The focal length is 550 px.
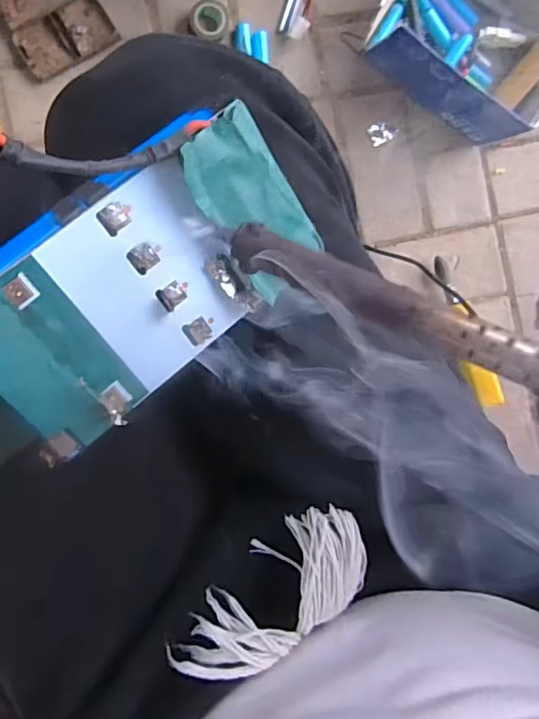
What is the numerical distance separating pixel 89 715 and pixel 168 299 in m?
0.21

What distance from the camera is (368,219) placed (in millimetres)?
708

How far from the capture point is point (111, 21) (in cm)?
57.5

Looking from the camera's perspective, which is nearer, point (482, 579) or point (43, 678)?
point (43, 678)

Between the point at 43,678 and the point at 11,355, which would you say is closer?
the point at 11,355

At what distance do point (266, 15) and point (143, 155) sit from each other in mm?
588

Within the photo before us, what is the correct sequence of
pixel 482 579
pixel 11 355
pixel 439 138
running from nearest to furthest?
pixel 11 355 < pixel 482 579 < pixel 439 138

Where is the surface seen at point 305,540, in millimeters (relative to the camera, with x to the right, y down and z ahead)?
(15, 86, 301)

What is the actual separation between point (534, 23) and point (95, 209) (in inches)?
29.06

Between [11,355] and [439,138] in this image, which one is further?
[439,138]

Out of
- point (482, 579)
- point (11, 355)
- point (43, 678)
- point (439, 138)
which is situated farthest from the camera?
point (439, 138)

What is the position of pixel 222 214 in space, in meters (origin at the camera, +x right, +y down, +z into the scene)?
(-0.018, -0.055, 0.191)

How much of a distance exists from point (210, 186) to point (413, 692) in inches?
9.53

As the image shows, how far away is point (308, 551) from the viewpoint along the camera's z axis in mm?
300

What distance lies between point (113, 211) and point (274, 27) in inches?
23.15

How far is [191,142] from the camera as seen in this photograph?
0.18 metres

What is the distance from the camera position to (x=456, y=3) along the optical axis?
0.67 meters

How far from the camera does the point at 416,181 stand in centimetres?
71.6

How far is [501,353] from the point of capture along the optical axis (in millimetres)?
151

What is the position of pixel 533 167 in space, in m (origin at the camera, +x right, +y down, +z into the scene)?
(0.363, -0.280, 0.772)

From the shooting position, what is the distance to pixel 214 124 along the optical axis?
0.18m

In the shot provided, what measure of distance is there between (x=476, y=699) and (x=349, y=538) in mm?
79

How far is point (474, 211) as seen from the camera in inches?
29.62
